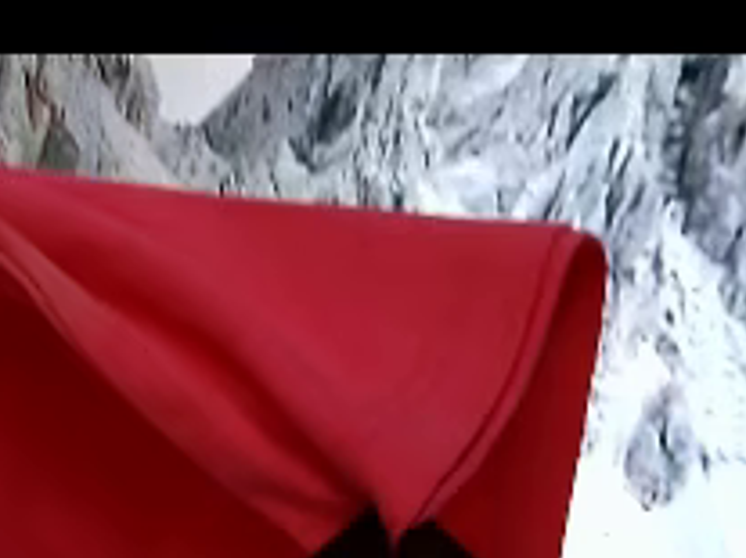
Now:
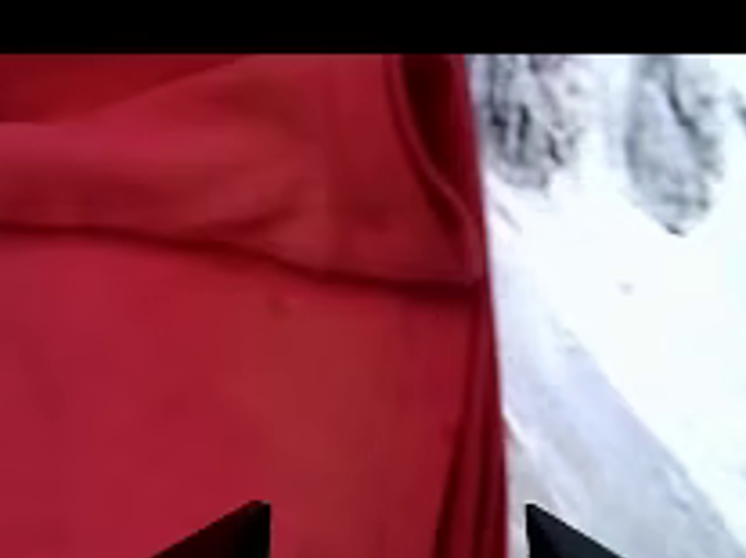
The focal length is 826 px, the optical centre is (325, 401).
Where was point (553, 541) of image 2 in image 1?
on the gripper
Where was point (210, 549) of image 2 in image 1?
on the gripper
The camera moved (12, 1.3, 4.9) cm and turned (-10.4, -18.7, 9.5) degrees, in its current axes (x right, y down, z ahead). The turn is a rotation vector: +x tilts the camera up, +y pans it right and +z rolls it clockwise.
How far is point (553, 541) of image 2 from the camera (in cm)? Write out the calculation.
Same point in image 1: it moves with the camera, so can't triangulate
Depth by eye ≈ 14.4 cm
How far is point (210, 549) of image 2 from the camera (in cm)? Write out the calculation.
Same point in image 1: it moves with the camera, so can't triangulate
Depth by eye ≈ 14.0 cm
